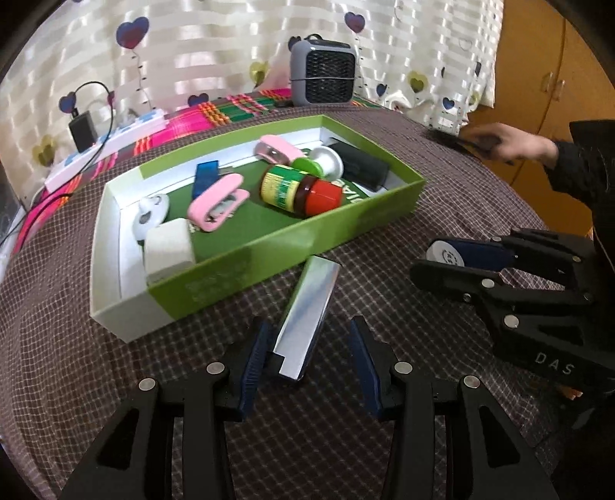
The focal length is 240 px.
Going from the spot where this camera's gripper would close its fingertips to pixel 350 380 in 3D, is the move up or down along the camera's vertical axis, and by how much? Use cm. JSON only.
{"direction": "down", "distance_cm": 2.7}

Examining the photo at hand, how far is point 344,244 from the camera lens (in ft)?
0.531

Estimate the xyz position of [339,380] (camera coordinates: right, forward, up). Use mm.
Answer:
(17, 111, -61)

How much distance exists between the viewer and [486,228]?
0.637 feet

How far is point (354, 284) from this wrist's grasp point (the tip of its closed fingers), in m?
0.039

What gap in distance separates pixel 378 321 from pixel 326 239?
5.9cm

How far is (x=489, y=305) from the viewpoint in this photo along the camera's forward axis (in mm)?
80

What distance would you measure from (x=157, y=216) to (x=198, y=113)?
0.319 meters

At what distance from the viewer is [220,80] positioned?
1.170 ft

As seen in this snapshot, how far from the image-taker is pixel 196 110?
1.138ft

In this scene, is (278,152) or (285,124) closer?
(278,152)

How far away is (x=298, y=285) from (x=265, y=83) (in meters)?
0.499

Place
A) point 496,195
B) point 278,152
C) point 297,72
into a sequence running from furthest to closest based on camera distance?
point 297,72 > point 496,195 > point 278,152

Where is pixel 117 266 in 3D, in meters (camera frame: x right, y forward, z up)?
(-0.138, 0.132, -0.004)

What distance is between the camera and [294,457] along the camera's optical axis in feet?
0.276

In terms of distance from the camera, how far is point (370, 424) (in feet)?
0.316

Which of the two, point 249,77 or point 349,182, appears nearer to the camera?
point 349,182

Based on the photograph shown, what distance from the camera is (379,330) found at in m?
0.129

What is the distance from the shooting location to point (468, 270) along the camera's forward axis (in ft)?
0.328

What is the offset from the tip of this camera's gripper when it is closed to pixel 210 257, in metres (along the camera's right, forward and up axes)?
(-0.063, 0.016, 0.037)

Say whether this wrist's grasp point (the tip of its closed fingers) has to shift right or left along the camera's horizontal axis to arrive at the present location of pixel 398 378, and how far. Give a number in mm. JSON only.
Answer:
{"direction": "right", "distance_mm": 31}

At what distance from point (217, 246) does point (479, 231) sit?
0.228 m

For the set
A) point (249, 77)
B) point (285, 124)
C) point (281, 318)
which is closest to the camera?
point (281, 318)

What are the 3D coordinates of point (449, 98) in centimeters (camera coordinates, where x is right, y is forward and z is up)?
(50.7, 57.5, 57.5)

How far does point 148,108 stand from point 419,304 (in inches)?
21.21

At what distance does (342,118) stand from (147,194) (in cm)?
30.0

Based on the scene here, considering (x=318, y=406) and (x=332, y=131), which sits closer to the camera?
(x=318, y=406)
